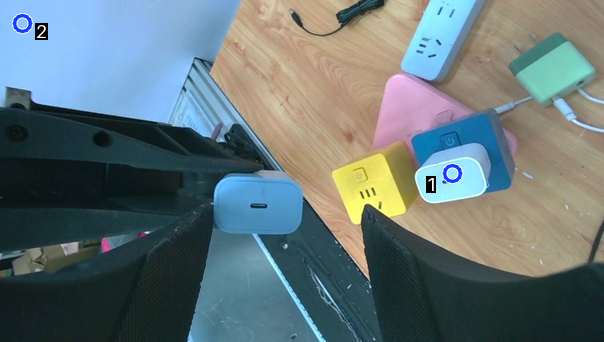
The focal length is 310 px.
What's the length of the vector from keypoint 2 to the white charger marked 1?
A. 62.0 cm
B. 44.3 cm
A.
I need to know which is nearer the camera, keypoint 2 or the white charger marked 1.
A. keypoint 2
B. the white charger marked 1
B.
